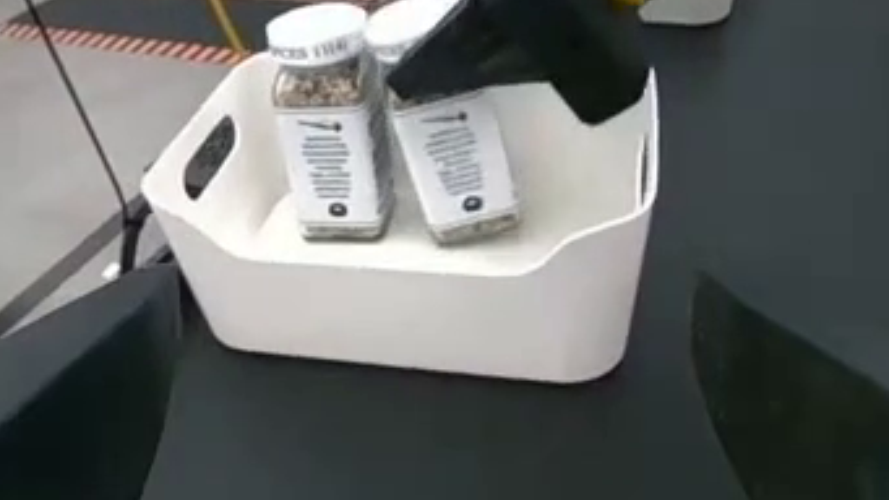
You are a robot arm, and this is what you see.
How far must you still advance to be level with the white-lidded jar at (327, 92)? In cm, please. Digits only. 26.3
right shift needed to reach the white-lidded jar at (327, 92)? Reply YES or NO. NO
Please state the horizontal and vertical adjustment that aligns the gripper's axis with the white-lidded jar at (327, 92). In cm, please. left by 2.5, then down by 3.9
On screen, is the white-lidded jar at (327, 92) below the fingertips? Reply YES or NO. NO
